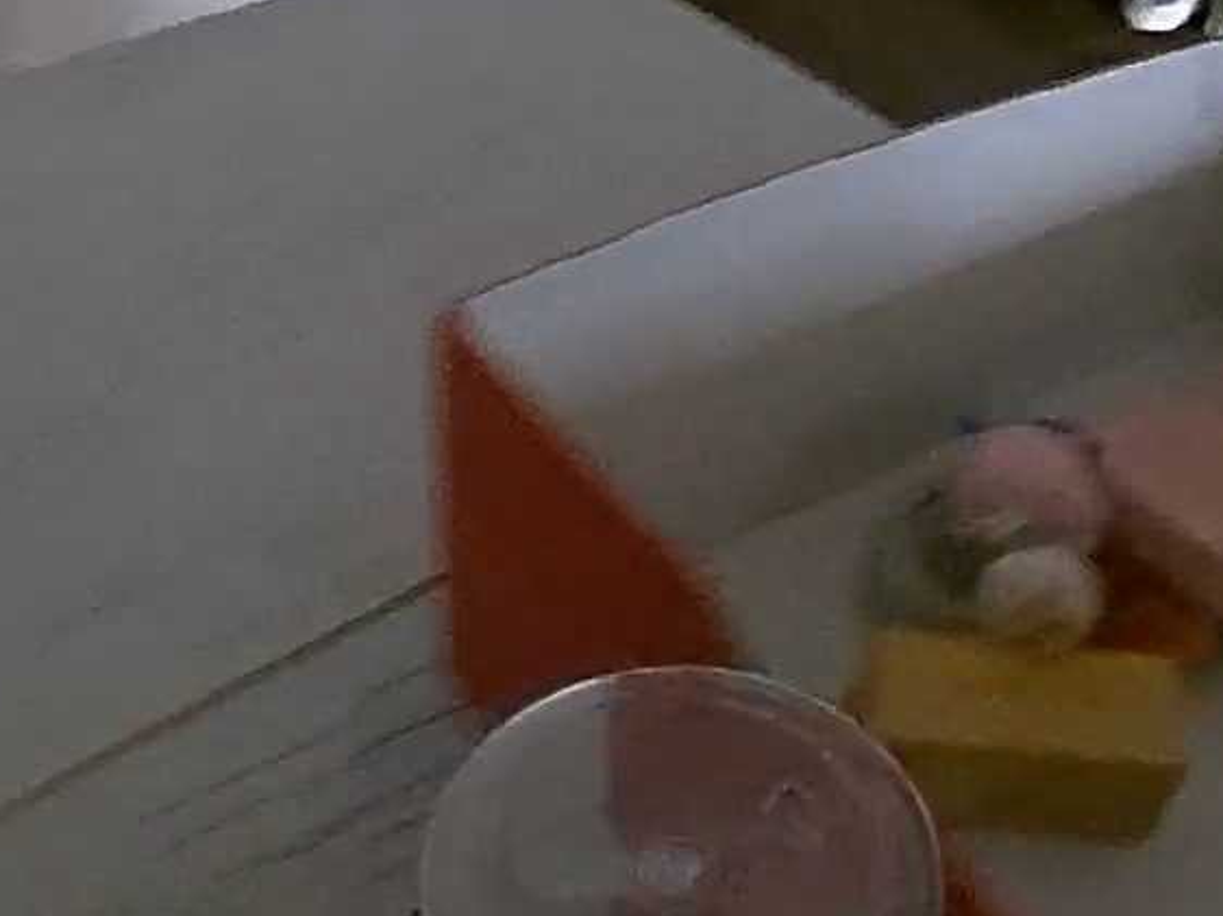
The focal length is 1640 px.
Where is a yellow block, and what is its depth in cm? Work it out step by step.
Position in the image: (1065, 745)
Opposite edges: (1009, 826), (1028, 651)
Apparent span = sqrt((1028 - 1009)**2 + (826 - 651)**2) = 176 px
Actual span ~ 3.9 cm
Depth = focal length * actual span / apparent span = 1640 * 3.9 / 176 = 36.3 cm
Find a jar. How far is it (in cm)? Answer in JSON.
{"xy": [677, 882], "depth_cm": 12.0}
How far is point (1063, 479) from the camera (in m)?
0.374
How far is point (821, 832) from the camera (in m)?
0.122
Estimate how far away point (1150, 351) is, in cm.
47.7
